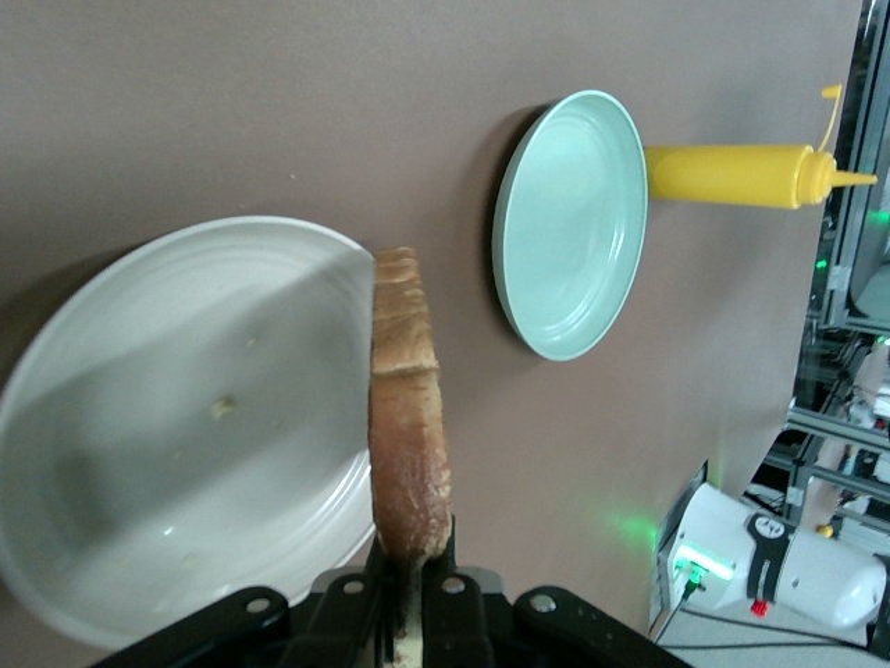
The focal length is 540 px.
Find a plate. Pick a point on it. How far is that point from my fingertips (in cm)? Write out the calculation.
Where the fingertips would meet: pixel (415, 543), depth ≈ 16.4 cm
Plate: pixel (570, 212), depth ≈ 42.6 cm
Ahead = object depth - fingertip depth = 42.6 - 16.4 = 26.2 cm
Right of the fingertips ≈ 10.6 cm
Down from the fingertips ≈ -16.3 cm
Total distance = √(ahead² + right² + down²) = √(26.2² + 10.6² + (-16.3)²) = 32.6 cm
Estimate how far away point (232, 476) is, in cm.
26.1
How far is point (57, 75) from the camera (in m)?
0.189
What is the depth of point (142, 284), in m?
0.208
